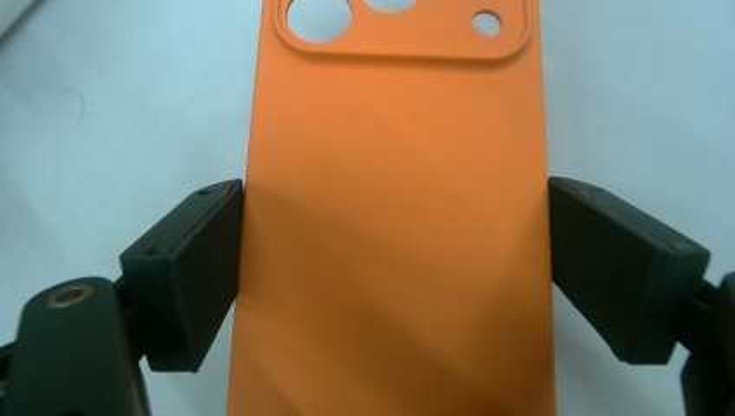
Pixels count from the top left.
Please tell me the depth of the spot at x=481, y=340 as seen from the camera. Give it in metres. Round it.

I'd say 0.08 m.

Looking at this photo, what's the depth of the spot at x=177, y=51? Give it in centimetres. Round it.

It's about 17 cm away.

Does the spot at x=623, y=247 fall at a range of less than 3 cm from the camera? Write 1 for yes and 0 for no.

0

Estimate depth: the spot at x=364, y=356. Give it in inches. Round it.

About 3 in from the camera.

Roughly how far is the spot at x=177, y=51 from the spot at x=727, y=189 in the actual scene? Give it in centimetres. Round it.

Looks like 21 cm.

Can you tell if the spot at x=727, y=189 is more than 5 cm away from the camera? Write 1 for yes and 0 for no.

1

